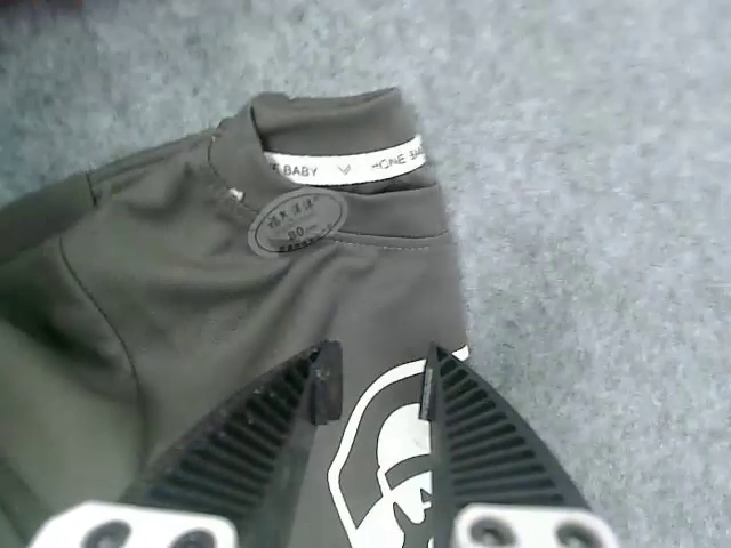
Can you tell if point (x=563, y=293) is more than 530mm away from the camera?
No.
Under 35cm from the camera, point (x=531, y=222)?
Yes.
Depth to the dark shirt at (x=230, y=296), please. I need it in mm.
Approximately 174mm.
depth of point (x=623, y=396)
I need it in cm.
Approximately 23.1cm.
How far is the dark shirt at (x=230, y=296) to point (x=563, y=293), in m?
Approximately 0.138m.
